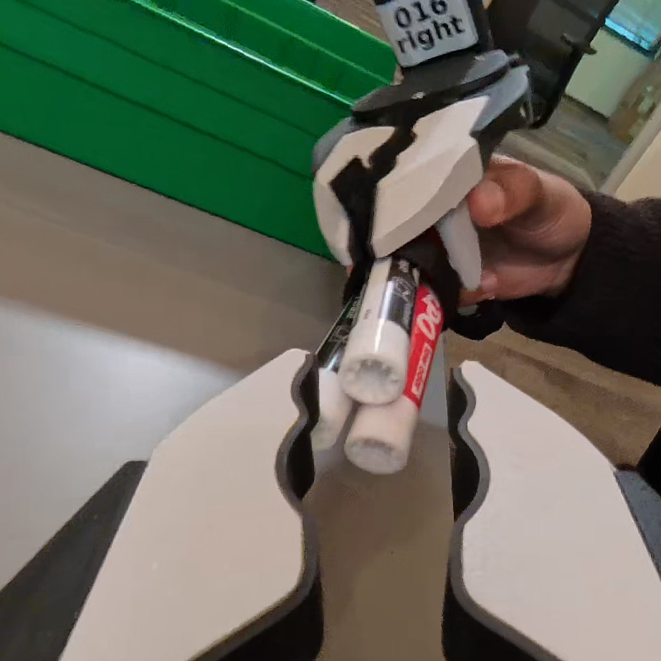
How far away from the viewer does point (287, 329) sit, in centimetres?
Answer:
about 33.5 centimetres
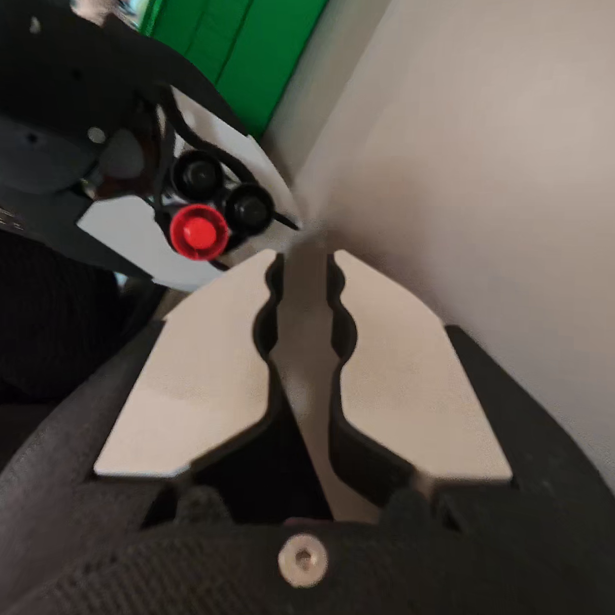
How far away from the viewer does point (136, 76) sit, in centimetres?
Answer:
about 16.3 centimetres
